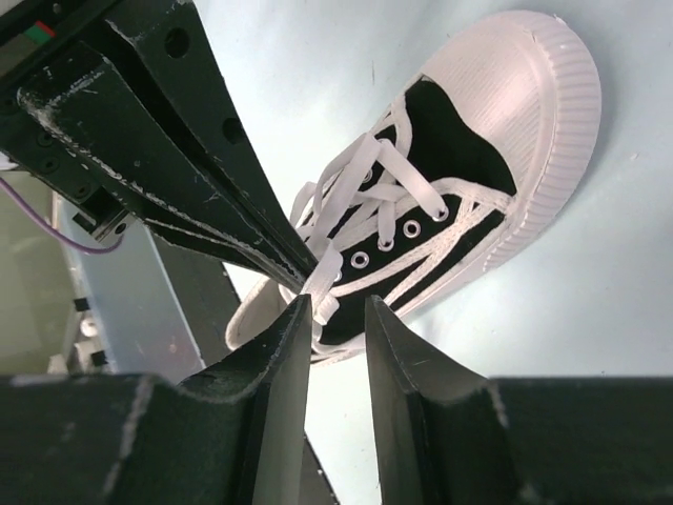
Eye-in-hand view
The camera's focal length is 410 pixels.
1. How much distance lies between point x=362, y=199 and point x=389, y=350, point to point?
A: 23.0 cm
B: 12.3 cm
B
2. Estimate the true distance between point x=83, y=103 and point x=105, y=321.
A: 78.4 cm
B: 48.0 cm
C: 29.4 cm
A
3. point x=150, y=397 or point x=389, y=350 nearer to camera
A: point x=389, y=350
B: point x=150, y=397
B
